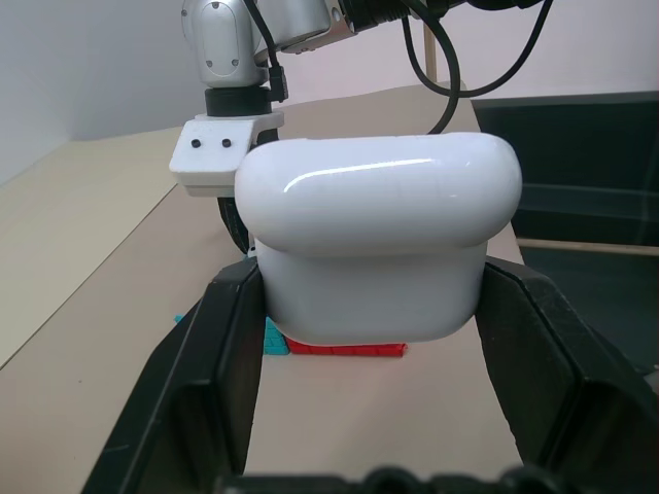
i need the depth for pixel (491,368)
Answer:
About 3.4 in
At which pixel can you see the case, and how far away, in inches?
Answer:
(375,241), 2.9 in
